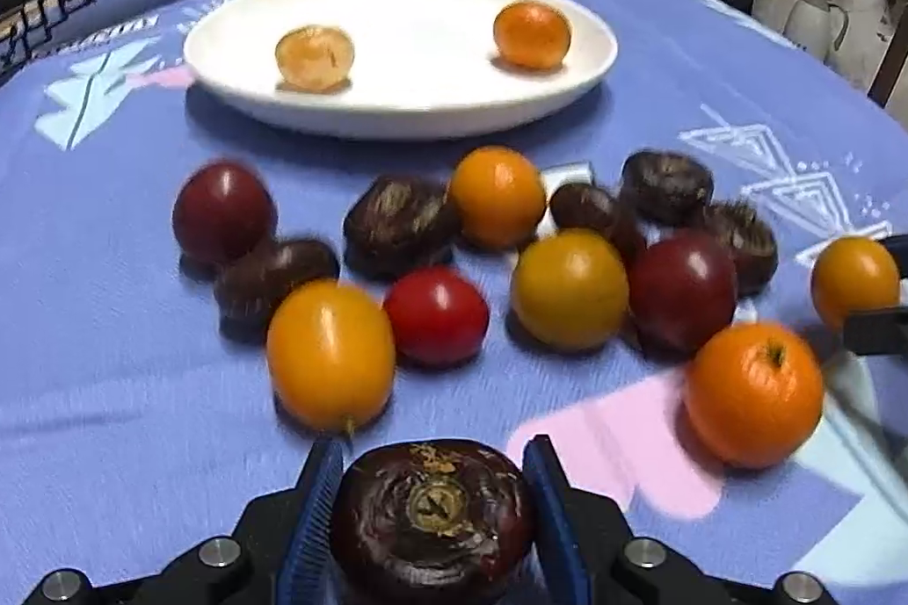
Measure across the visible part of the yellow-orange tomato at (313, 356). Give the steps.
Physical size ~ 3.4 cm
Endpoints: (266, 356), (395, 356)
Apparent size = 395 - 266 = 129 px
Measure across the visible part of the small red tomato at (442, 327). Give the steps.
Physical size ~ 2.9 cm
Endpoints: (424, 269), (454, 363)
Apparent size = sqrt((454 - 424)**2 + (363 - 269)**2) = 99 px
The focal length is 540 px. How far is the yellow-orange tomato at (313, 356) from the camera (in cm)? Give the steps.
Distance from the camera = focal length * physical size / apparent size = 540 * 3.4 / 129 = 14.2 cm
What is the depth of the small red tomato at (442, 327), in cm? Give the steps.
Distance from the camera = focal length * physical size / apparent size = 540 * 2.9 / 99 = 15.8 cm
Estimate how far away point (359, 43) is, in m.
0.319
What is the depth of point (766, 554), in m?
0.122
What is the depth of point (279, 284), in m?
0.154
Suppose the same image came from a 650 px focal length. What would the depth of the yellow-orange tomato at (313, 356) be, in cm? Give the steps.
Distance from the camera = focal length * physical size / apparent size = 650 * 3.4 / 129 = 17.1 cm
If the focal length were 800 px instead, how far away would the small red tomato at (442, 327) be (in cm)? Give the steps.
Distance from the camera = focal length * physical size / apparent size = 800 * 2.9 / 99 = 23.4 cm
